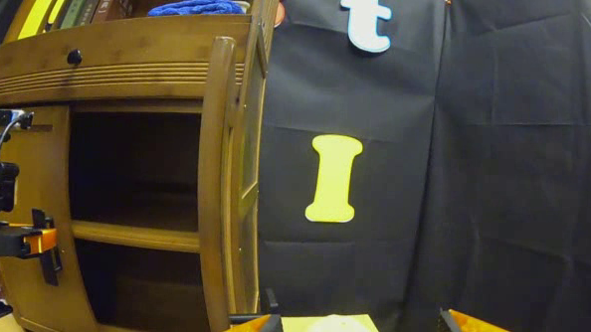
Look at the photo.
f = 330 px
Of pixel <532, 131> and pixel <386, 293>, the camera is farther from pixel <386, 293>.
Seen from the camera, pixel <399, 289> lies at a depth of 104.0 centimeters.
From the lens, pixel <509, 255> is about 65.5 centimeters away.
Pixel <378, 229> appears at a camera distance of 102.8 centimeters.
